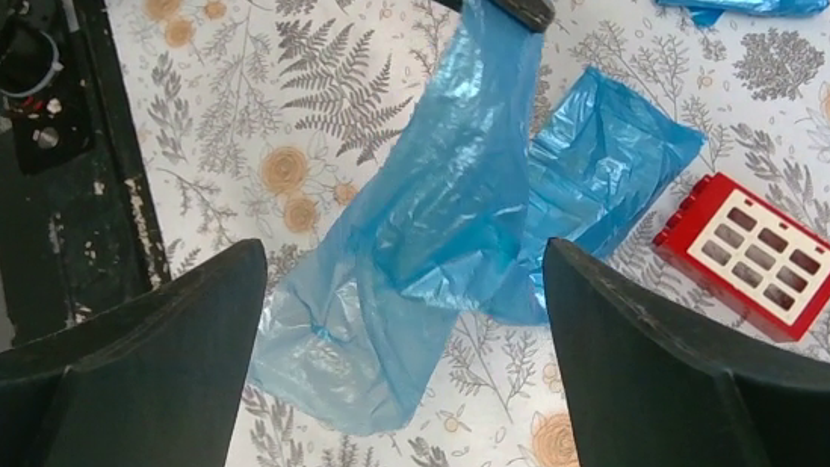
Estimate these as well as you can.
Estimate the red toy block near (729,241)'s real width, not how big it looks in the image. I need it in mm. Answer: Maybe 68 mm.
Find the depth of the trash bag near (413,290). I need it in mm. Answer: Maybe 154 mm.
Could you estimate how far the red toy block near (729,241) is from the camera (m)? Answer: I'd say 0.380 m.
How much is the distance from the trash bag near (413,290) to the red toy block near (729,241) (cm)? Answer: About 30.5 cm apart.
